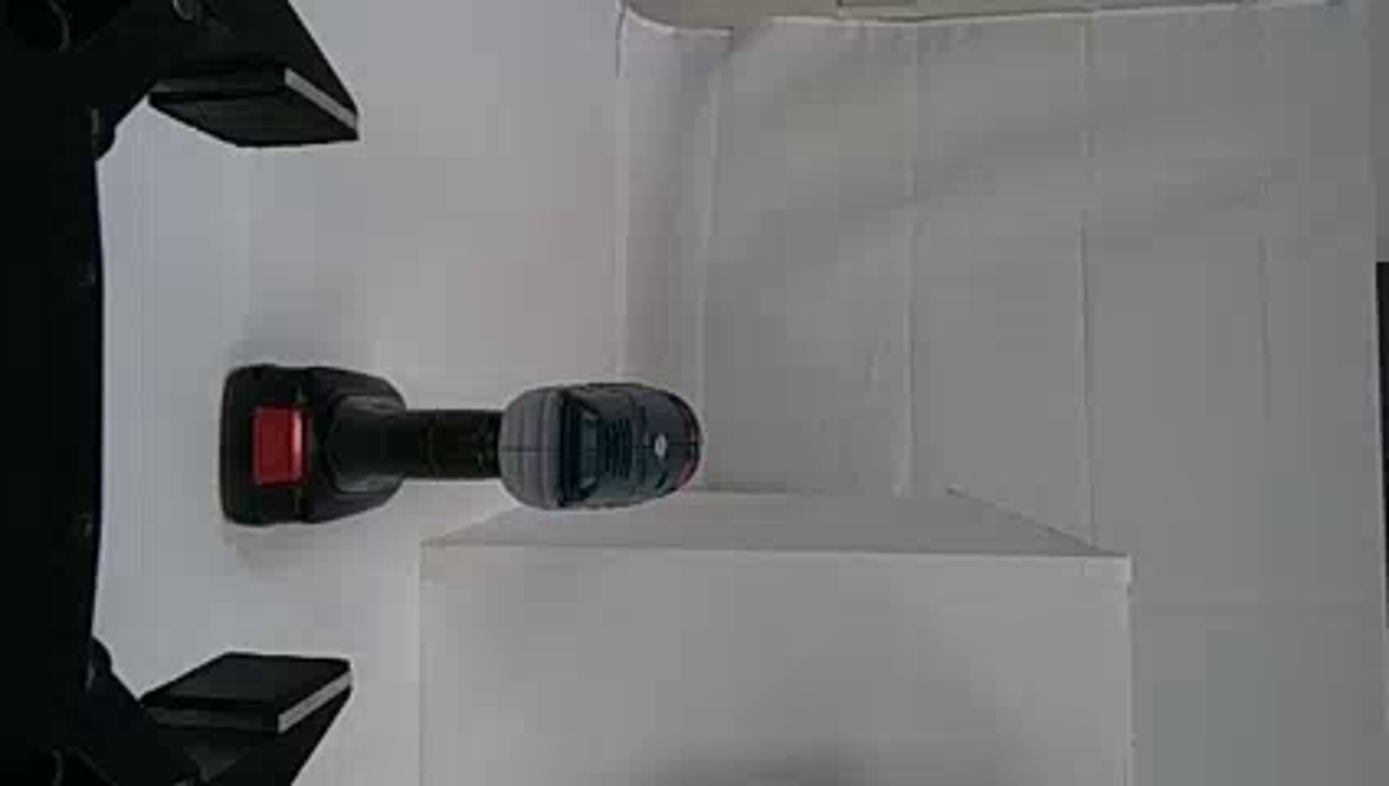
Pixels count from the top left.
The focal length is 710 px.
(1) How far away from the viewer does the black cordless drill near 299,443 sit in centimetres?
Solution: 26.6 centimetres
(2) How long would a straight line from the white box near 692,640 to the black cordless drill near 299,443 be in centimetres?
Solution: 23.7 centimetres
